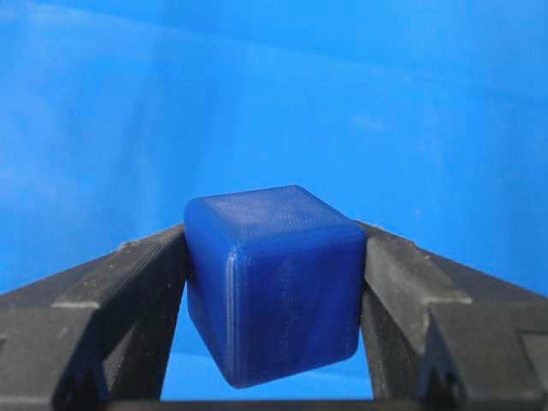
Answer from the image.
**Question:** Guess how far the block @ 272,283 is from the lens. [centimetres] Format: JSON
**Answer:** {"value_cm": 12.4}

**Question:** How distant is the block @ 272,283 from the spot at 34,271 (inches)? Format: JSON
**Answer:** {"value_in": 12.8}

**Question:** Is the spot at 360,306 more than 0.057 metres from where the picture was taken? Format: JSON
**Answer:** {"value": true}

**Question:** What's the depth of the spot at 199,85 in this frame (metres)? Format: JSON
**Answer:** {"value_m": 0.479}

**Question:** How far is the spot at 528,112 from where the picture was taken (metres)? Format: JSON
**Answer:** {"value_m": 0.494}

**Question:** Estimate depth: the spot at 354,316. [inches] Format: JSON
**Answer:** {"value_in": 5.2}

